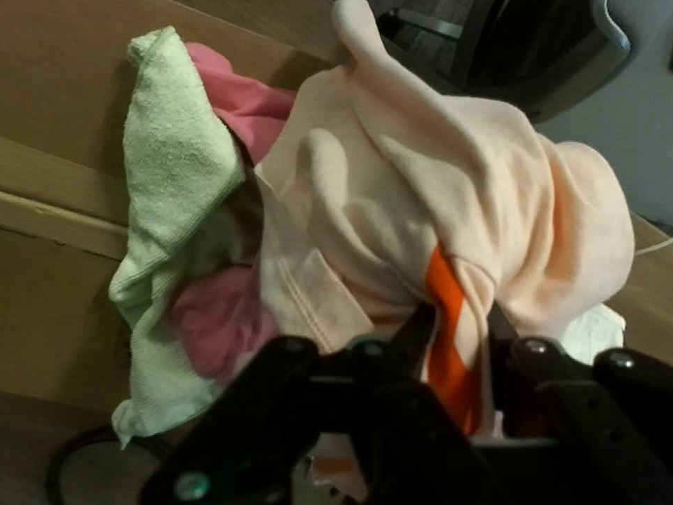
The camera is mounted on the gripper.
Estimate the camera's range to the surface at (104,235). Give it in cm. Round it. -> 43 cm.
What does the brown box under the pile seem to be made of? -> Cardboard.
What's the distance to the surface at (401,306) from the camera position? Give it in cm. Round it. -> 17 cm.
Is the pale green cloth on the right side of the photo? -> No, it's on the left.
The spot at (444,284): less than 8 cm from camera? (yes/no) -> No.
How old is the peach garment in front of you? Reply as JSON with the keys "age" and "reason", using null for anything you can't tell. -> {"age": null, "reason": "A photo can't show how old it is."}
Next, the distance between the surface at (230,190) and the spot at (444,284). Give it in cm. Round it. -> 25 cm.
